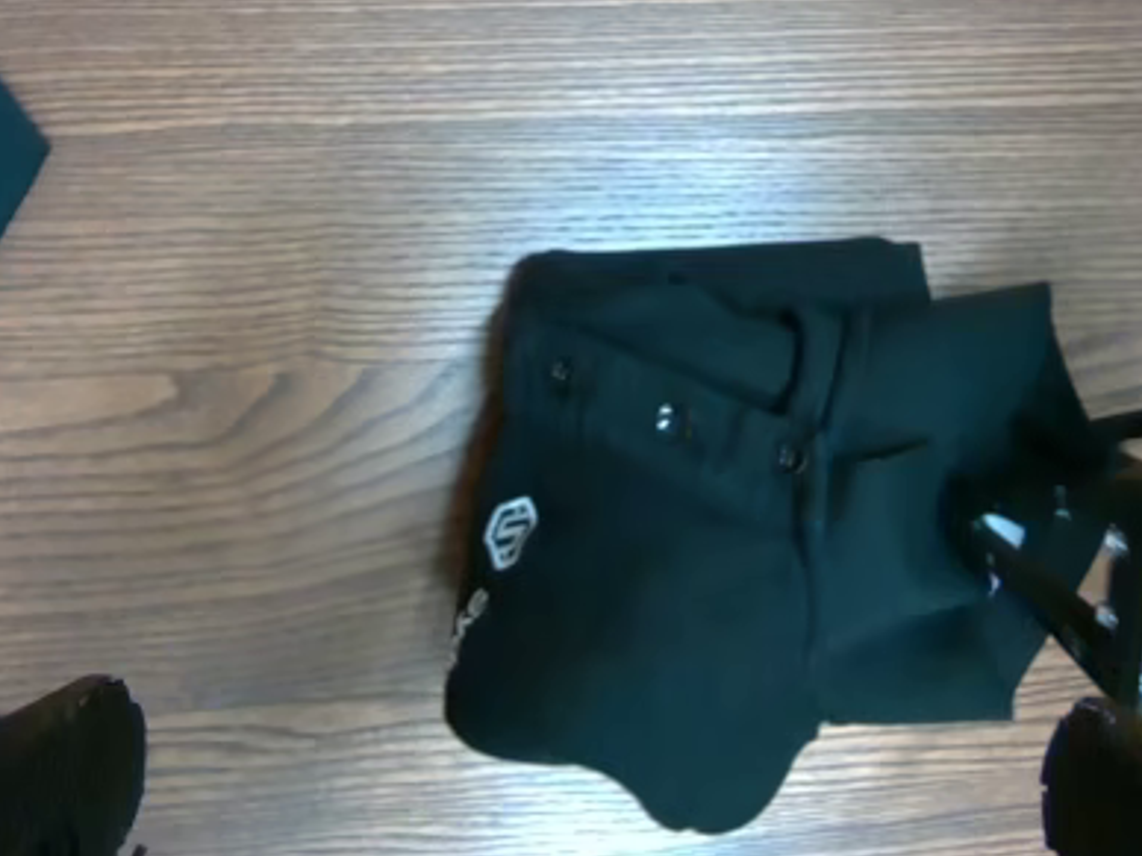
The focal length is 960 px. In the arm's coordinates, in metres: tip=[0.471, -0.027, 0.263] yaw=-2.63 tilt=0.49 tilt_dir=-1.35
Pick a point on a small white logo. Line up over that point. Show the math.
Small white logo: pixel (516, 519)
Spot straight below the gripper: (492, 503)
Error right in the picture ≈ 0.008 m
Error up in the picture ≈ -0.004 m
Picture right, in the arm's axes = (cos(yaw), sin(yaw)) = (cos(-2.63), sin(-2.63)) = (-0.872, -0.490)
Picture up, in the arm's axes = (-sin(yaw), cos(yaw)) = (0.490, -0.872)
Move = error right × picture right + error up × picture up = 0.008 × (-0.872, -0.490) + (-0.004) × (0.490, -0.872) = (-0.009, 0.000) m
New position = tip + move = (0.471, -0.027) + (-0.009, 0.000) = (0.462, -0.027) m
Distance to move = √((-0.009)² + 0.000²) = 0.009 m
Lined up already (within 0.02 m)? 0.009 < 0.02, so yes
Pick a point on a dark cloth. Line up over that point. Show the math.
Dark cloth: pixel (757, 407)
Spot straight below the gripper: (492, 503)
Error right in the picture ≈ 0.078 m
Error up in the picture ≈ 0.033 m
Picture right, in the arm's axes = (cos(yaw), sin(yaw)) = (cos(-2.63), sin(-2.63)) = (-0.872, -0.490)
Picture up, in the arm's axes = (-sin(yaw), cos(yaw)) = (0.490, -0.872)
Move = error right × picture right + error up × picture up = 0.078 × (-0.872, -0.490) + 0.033 × (0.490, -0.872) = (-0.052, -0.067) m
New position = tip + move = (0.471, -0.027) + (-0.052, -0.067) = (0.419, -0.094) m
Distance to move = √((-0.052)² + (-0.067)²) = 0.085 m
Lined up already (within 0.02 m)? 0.085 ≥ 0.02, so no
